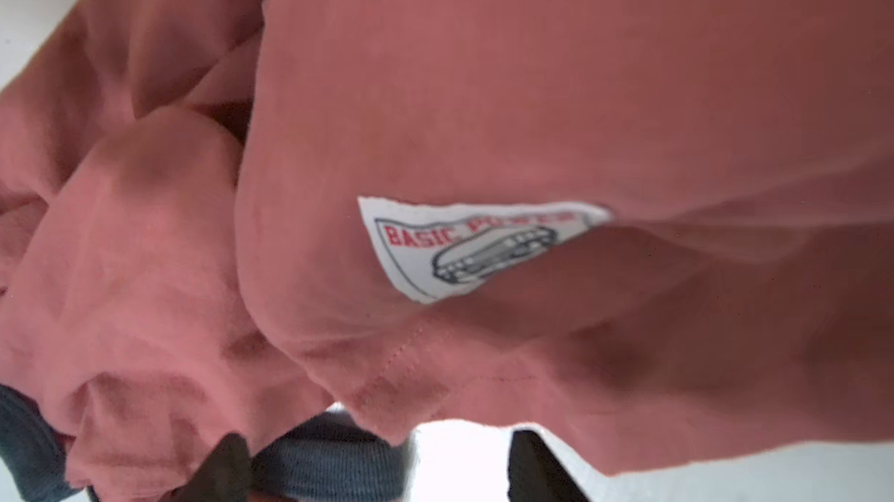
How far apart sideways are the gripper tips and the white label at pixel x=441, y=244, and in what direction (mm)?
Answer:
13 millimetres to the right.
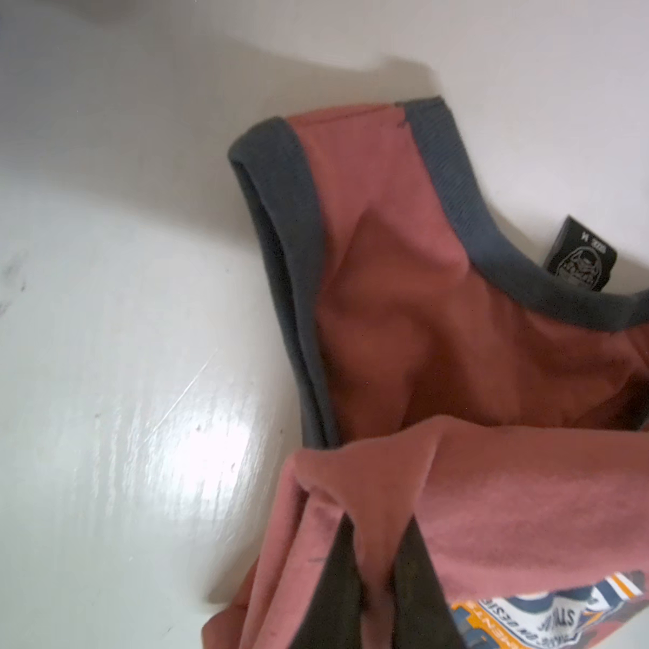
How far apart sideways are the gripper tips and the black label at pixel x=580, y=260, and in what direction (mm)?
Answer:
100 millimetres to the right.
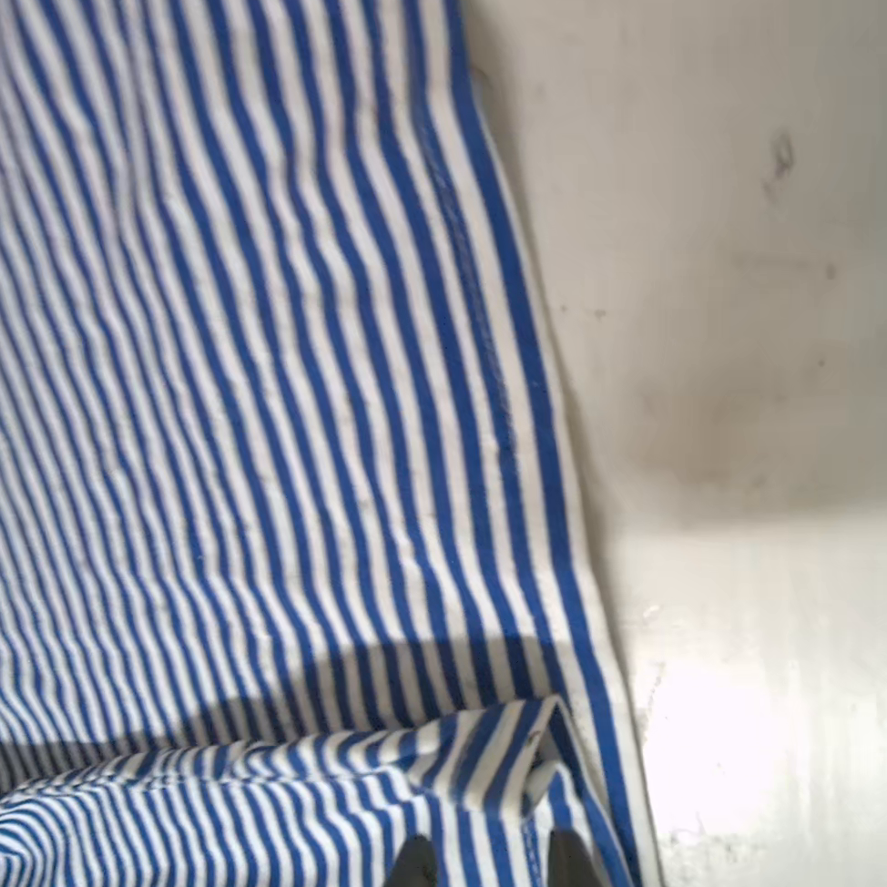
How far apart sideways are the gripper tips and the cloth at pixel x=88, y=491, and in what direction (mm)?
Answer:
121 millimetres to the left.
